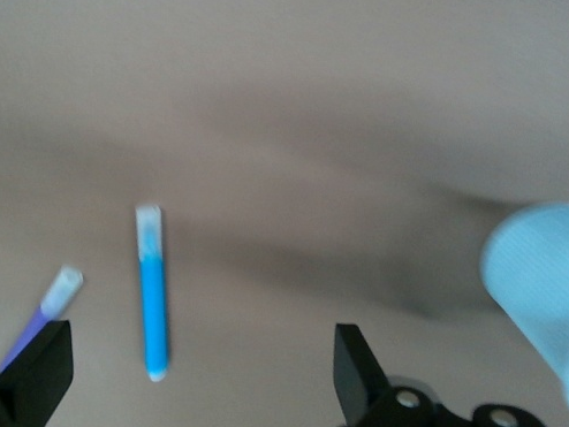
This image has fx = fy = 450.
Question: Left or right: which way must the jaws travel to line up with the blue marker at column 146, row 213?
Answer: That's left.

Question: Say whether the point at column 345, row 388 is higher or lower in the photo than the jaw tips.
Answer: The point at column 345, row 388 is lower in the photo.

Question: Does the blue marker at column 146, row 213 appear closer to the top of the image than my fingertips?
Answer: Yes.

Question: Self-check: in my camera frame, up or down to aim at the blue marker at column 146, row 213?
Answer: Up, in its own frame.

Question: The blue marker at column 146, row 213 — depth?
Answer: 11.2 inches.

